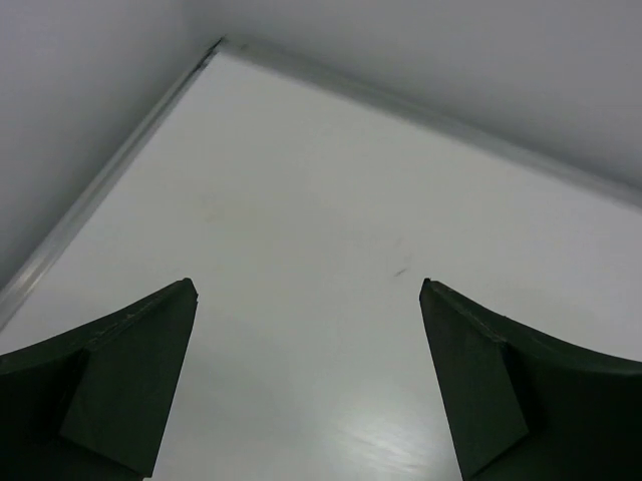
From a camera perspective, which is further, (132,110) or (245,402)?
(132,110)

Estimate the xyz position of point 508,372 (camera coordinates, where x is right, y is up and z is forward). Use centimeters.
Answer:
(3.8, -2.7, 8.1)

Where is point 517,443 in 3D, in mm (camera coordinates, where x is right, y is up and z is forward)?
(38, -40, 77)

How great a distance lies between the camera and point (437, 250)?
450 millimetres

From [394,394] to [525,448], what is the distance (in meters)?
0.33

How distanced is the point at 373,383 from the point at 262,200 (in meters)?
0.24

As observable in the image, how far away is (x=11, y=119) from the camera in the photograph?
1.377ft

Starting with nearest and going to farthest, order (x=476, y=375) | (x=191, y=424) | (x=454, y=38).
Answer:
(x=476, y=375)
(x=191, y=424)
(x=454, y=38)

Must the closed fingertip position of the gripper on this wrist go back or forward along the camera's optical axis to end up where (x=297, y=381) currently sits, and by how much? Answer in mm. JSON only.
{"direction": "forward", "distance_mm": 230}

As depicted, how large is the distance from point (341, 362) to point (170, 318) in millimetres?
288

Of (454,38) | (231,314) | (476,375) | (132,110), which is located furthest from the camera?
(132,110)

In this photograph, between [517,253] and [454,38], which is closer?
[517,253]

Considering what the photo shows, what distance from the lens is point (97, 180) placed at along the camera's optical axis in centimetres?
46.6

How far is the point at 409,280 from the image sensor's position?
432 mm

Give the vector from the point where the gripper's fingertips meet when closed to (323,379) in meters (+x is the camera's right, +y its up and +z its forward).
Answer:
(0.005, -0.116, 0.233)

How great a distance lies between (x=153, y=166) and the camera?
18.60 inches

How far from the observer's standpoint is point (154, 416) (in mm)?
115

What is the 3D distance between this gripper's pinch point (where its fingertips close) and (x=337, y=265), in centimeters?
28.5

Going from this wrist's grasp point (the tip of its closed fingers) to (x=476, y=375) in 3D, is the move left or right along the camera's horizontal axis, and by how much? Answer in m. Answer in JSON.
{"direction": "right", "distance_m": 0.045}

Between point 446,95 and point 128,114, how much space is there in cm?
46.3

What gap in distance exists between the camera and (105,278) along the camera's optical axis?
411mm

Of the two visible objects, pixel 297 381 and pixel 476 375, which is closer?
pixel 476 375

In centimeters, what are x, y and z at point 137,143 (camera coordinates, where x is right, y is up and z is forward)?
(-23.7, 12.3, 49.5)

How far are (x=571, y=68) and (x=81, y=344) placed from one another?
56.4 centimetres

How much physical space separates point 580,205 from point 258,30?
0.52 m

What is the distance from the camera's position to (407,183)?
485mm

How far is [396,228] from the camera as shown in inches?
18.01
